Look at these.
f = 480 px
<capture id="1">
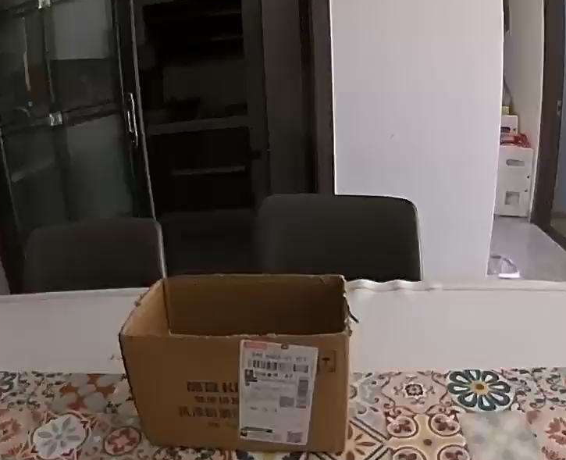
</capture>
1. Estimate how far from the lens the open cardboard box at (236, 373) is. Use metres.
0.45 m
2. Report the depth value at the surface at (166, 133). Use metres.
3.61 m
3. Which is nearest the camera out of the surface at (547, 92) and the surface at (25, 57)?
the surface at (25, 57)
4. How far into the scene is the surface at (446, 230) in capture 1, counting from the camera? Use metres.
1.73 m
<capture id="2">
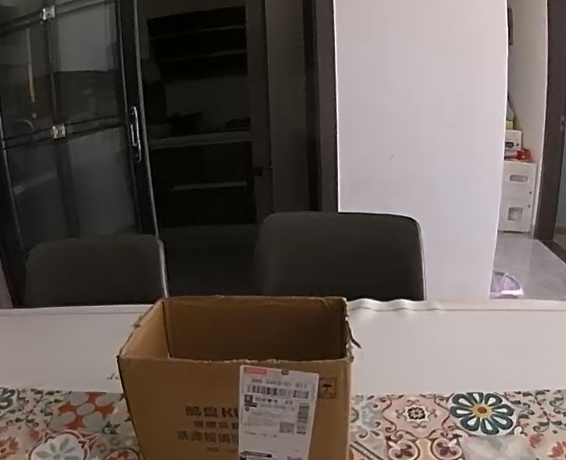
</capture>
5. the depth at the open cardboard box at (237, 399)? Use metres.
0.44 m
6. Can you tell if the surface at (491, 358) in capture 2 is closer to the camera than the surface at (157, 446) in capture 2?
no
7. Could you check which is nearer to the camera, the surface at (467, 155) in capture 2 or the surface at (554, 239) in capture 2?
the surface at (467, 155) in capture 2
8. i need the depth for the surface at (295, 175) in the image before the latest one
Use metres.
1.92 m
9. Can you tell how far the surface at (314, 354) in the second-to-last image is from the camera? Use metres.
0.43 m
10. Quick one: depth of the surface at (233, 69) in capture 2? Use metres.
3.50 m
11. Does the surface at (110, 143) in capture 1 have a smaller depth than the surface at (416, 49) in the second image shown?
no
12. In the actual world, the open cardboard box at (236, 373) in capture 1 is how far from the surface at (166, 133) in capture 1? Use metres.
3.40 m
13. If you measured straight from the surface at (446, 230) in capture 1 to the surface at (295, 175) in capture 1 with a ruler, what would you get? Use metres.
0.62 m
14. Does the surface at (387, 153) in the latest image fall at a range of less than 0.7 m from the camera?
no
